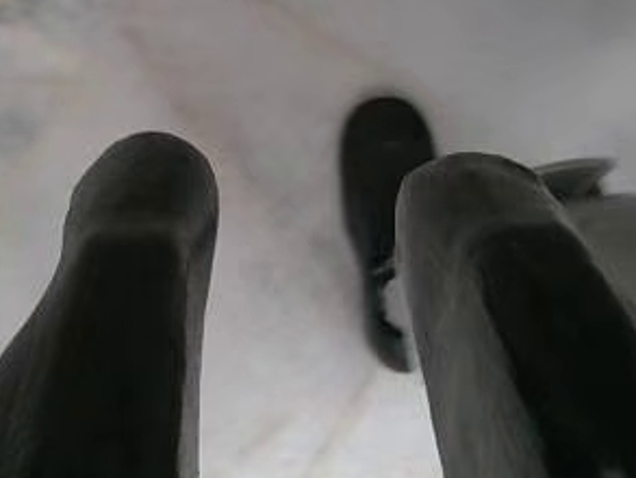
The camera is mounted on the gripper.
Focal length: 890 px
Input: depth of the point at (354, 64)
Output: approximately 61.6 centimeters
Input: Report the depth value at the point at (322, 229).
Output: approximately 63.7 centimeters
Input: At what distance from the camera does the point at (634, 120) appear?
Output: approximately 62.8 centimeters
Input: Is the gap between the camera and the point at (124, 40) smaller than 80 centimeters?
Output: yep
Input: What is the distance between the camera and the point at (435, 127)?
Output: approximately 62.5 centimeters
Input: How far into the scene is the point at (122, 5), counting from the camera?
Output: approximately 60.7 centimeters
